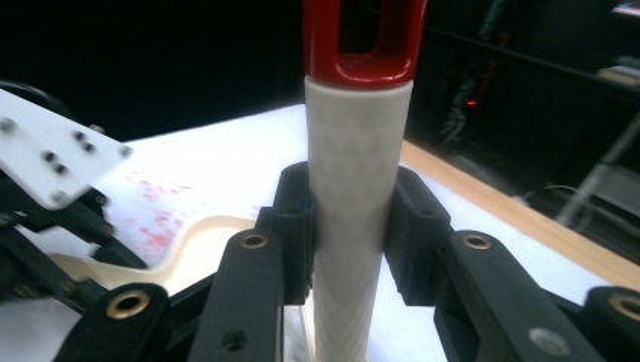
nearer to lens (the point at [120, 124] / the point at [225, 275]) = The point at [225, 275].
lens-to-point at [414, 288] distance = 8.0 cm.
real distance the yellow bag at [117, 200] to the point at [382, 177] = Yellow bag not visible.
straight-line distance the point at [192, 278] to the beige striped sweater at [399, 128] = No beige striped sweater in this image.
can see the white brush handle = Yes.
